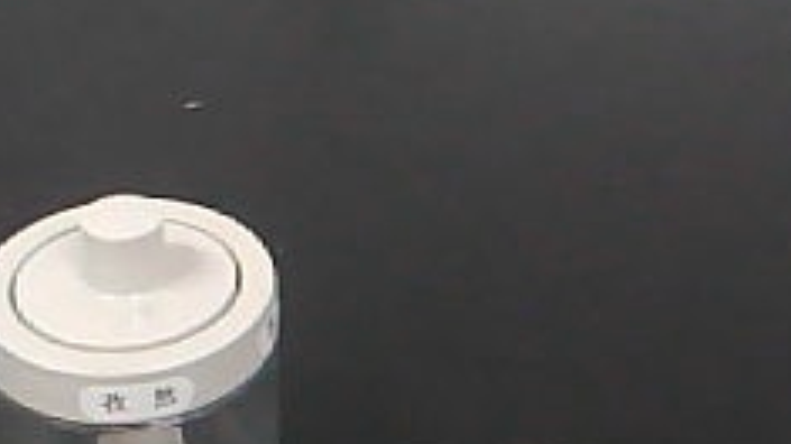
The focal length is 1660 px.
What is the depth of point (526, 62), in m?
0.733
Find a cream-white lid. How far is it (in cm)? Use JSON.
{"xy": [122, 307], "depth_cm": 43.5}
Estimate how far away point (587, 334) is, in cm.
57.1
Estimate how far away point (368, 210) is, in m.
0.629
